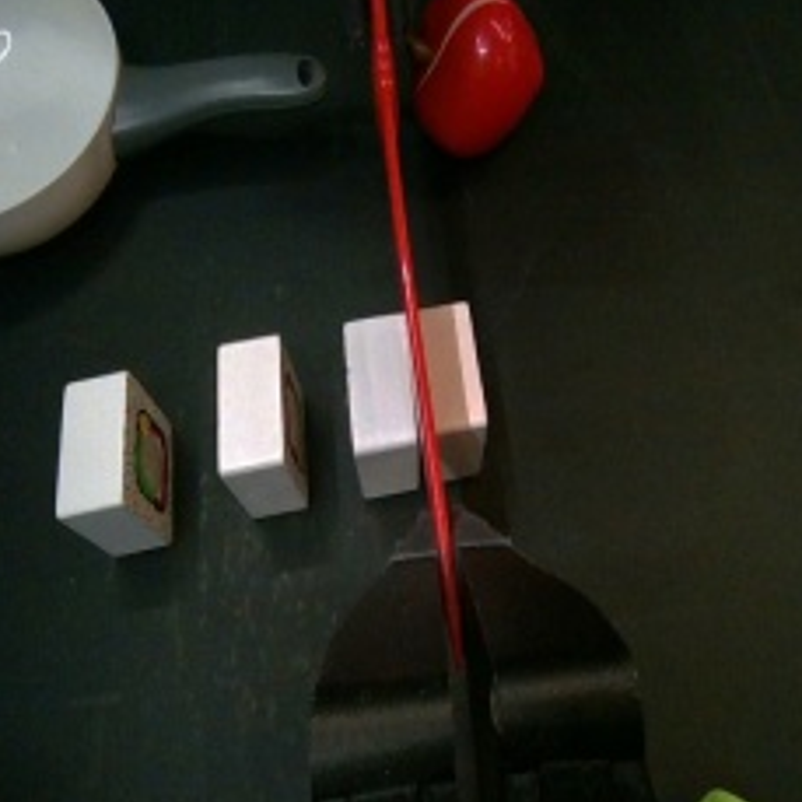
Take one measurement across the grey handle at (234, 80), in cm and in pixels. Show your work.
True span: about 9.1 cm
Opposite edges: (117, 114), (309, 59)
Span in pixels = sqrt((309 - 117)^2 + (114 - 59)^2) = 200 px
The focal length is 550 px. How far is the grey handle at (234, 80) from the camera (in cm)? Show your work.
Depth = focal length * true span / span in pixels = 550 * 9.1 / 200 = 25.0 cm
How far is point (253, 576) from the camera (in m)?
0.202
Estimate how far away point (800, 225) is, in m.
0.251
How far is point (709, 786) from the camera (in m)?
0.181
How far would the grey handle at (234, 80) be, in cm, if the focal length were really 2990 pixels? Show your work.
Depth = focal length * true span / span in pixels = 2990 * 9.1 / 200 = 136.0 cm
